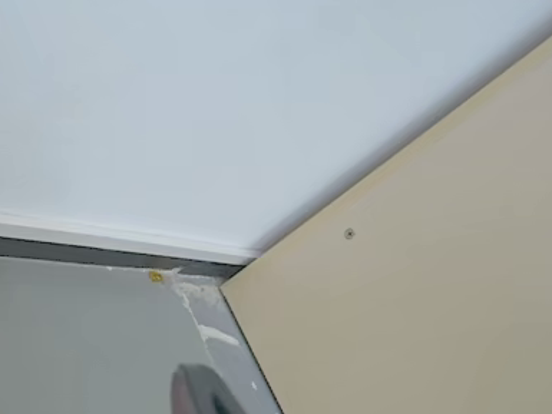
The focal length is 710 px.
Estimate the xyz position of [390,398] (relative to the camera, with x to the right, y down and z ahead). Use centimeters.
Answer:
(14.5, 24.2, 94.1)

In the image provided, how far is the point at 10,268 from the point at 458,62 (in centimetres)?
53.7

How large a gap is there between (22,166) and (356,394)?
0.542 m

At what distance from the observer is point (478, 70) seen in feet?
3.000

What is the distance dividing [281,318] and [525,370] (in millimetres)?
321

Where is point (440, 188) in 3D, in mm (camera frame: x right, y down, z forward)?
(186, -16, 952)

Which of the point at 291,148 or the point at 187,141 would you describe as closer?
the point at 187,141

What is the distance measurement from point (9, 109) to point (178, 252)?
40.1cm

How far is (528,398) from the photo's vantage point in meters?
0.856

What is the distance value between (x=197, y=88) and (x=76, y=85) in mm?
126

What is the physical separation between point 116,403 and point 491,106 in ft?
1.777

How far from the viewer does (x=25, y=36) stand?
55.4 centimetres

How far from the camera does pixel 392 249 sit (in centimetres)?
97.4

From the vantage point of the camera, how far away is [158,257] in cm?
98.5

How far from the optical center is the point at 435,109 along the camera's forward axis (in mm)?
942

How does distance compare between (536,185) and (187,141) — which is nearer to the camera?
(187,141)

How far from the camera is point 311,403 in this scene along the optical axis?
998 millimetres

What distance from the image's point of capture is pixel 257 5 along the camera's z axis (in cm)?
66.1

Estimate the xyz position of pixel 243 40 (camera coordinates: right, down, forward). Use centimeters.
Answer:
(-3.4, -14.6, 69.0)

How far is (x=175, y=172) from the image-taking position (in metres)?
0.799
